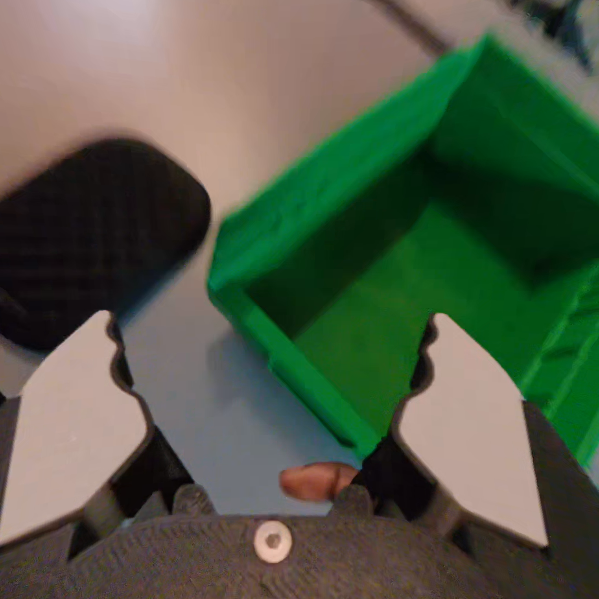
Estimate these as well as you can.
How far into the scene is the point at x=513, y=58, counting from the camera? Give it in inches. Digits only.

10.9

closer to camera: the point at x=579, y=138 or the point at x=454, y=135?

point at x=579, y=138

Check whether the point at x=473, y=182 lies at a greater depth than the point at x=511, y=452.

Yep

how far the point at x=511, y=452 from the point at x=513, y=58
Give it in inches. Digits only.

12.7

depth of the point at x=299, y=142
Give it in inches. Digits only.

13.1

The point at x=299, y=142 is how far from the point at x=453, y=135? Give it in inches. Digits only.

5.8

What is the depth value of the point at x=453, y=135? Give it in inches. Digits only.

13.0

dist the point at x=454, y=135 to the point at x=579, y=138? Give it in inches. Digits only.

3.6

